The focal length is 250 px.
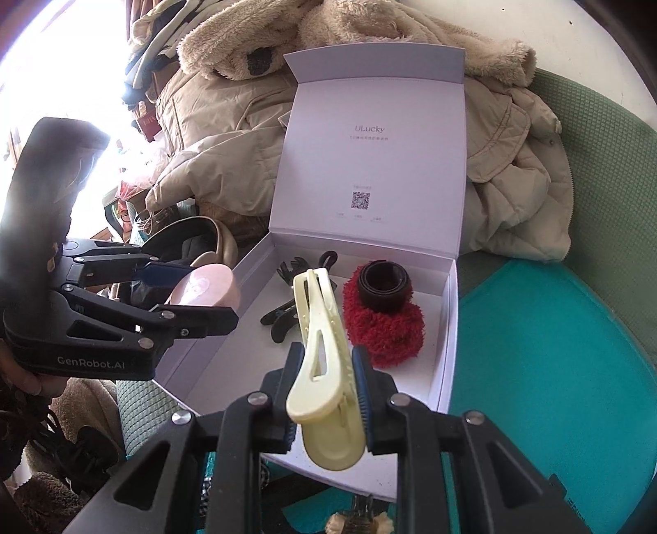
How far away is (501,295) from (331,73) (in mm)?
366

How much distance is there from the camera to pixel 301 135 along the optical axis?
0.922 ft

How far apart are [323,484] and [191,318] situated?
15.8cm

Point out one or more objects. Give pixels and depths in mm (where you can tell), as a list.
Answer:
- teal mat (554, 370)
- red fluffy scrunchie (386, 329): 197 mm
- open white box (450, 329): 191 mm
- black band (384, 286)
- round pink compact (207, 286): 156 mm
- pale yellow hair clip (325, 370)

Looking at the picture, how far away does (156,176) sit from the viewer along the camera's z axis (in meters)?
0.366

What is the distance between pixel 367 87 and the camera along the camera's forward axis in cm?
24.6

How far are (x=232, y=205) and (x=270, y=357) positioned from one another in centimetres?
21.1

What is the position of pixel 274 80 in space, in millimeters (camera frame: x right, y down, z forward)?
(-85, -333, 307)

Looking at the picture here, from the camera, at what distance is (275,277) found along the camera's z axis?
0.326 m

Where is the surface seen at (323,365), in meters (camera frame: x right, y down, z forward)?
(-0.001, 0.033, 0.099)

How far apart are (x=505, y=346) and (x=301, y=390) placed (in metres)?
0.245

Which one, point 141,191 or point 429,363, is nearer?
point 429,363

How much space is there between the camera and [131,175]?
1.190 ft

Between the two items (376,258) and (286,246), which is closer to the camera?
(376,258)

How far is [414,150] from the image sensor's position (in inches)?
9.32

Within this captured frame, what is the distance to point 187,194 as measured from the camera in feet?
0.974

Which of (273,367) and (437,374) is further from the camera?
(273,367)

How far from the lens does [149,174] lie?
0.361 metres
